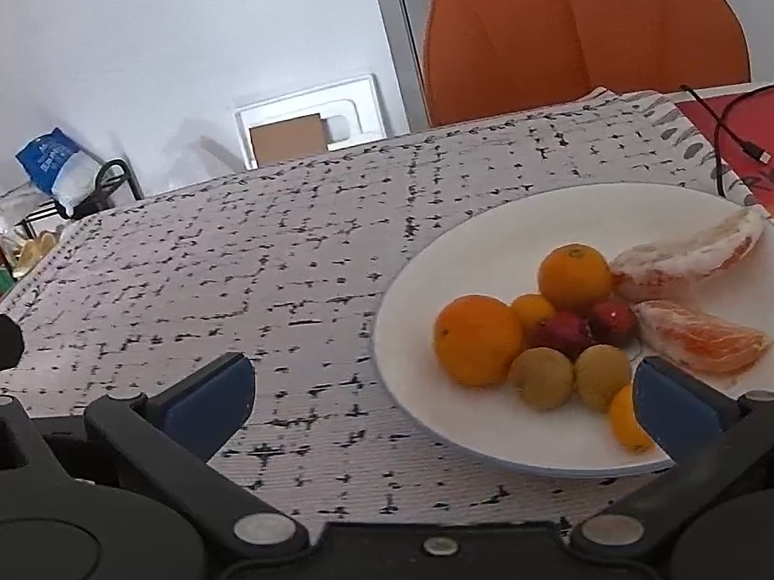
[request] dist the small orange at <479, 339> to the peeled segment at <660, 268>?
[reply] 0.093 m
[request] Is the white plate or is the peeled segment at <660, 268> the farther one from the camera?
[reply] the white plate
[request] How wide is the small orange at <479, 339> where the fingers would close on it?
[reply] 0.039 m
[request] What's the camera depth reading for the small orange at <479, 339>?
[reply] 0.251 m
